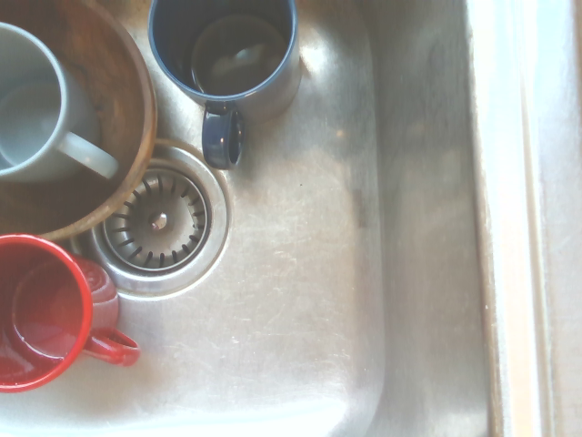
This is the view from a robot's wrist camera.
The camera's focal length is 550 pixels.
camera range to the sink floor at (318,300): 39 cm.
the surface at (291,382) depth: 38 cm.
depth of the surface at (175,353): 39 cm.
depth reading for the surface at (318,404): 38 cm.
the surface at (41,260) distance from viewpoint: 37 cm.
